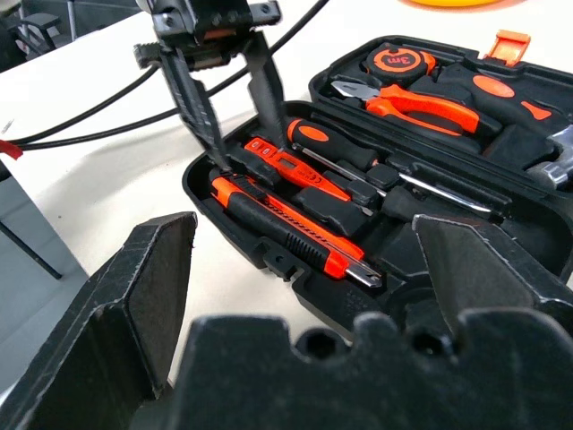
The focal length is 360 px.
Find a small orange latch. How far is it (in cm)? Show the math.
Position in the image: (510, 47)
Endpoints: (496, 40), (523, 54)
Size in pixels = sqrt((523 - 496)^2 + (54 - 40)^2) = 30 px
Real size ≈ 2.8 cm
Depth = focal length * real size / size in pixels = 360 * 2.8 / 30 = 33.6 cm
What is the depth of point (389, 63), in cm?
33.2
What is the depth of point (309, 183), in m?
0.258
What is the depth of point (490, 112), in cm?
27.2
